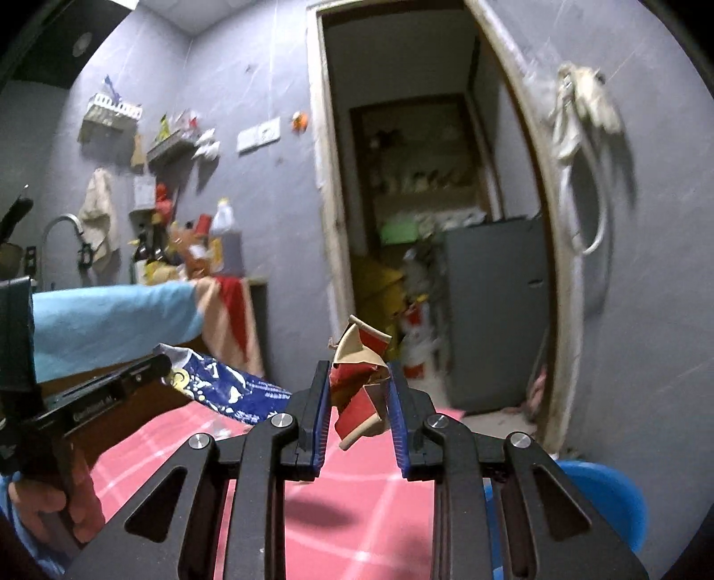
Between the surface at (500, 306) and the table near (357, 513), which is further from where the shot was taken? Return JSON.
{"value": "surface at (500, 306)"}
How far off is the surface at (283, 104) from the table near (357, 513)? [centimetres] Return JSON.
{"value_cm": 107.8}
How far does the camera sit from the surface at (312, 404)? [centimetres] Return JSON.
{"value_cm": 8.9}
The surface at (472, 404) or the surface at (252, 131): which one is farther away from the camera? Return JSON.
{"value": "surface at (472, 404)"}
